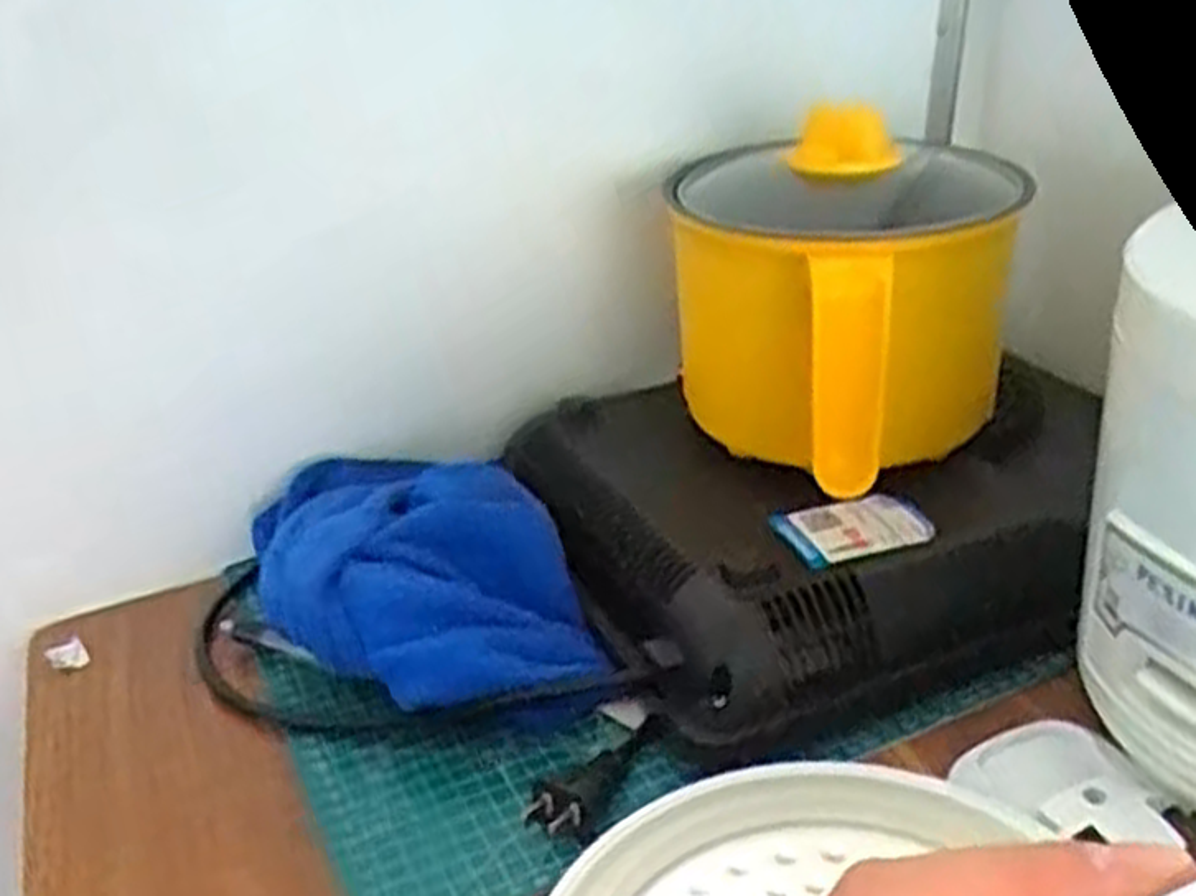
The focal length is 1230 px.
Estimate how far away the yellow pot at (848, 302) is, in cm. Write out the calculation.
Edge pixels: (844, 103), (844, 500)
Actual span: about 19.3 cm
Span in pixels = 500 - 103 = 397 px
Distance from the camera = focal length * actual span / span in pixels = 1230 * 19.3 / 397 = 59.8 cm
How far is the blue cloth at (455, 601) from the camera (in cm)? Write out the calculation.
Edge pixels: (255, 589), (576, 589)
Actual span: about 15.1 cm
Span in pixels = 576 - 255 = 321 px
Distance from the camera = focal length * actual span / span in pixels = 1230 * 15.1 / 321 = 57.9 cm
